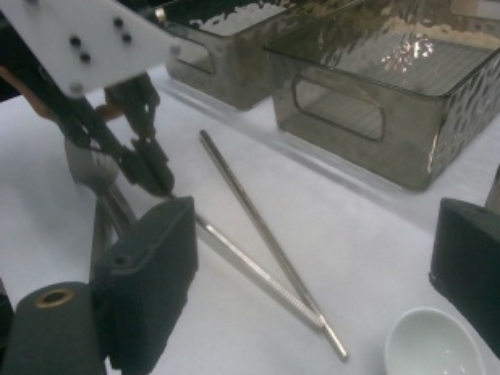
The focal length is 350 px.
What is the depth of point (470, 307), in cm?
8.3
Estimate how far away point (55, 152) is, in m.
0.345
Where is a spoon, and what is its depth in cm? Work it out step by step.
Position in the image: (429, 353)
Edges: (384, 347), (478, 347)
Apparent size = 478 − 384 = 94 px
Physical size ≈ 4.1 cm
Depth = focal length × physical size ÷ apparent size = 350 × 4.1 ÷ 94 = 15.3 cm
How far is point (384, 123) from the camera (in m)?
0.232
